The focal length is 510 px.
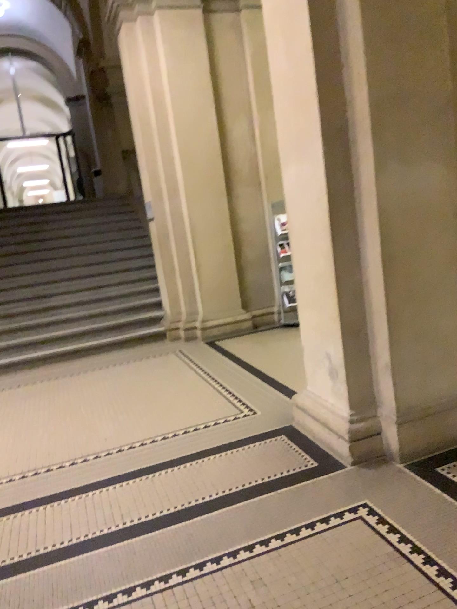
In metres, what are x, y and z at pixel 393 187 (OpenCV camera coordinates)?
(0.88, -0.59, 2.70)

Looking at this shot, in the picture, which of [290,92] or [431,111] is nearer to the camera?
[431,111]

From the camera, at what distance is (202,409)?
4.08 m

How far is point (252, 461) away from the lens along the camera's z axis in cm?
310

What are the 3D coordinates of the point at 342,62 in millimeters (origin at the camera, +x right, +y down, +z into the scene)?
(609, -1248, 2672)

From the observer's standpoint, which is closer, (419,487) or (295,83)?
(419,487)

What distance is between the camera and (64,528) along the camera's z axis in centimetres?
264

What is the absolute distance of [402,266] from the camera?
9.12 feet

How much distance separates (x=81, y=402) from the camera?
462 centimetres

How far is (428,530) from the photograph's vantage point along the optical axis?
2246 mm

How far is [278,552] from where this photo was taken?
2242 millimetres

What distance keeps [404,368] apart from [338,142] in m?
1.32

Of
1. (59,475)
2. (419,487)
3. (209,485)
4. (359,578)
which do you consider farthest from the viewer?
(59,475)

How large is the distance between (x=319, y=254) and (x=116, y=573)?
1.95m

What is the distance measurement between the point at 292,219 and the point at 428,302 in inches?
37.9

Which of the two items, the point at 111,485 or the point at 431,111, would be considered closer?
the point at 431,111

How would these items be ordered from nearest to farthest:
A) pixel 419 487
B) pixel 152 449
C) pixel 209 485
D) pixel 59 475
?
pixel 419 487 → pixel 209 485 → pixel 59 475 → pixel 152 449

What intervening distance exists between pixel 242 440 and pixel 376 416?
0.93 metres

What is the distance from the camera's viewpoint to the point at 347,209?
2838mm

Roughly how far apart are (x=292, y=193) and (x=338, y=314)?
2.72 ft

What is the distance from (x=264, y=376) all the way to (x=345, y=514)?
7.43ft

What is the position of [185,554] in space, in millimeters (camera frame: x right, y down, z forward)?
(-190, 1166, 2297)

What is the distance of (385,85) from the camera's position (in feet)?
8.61
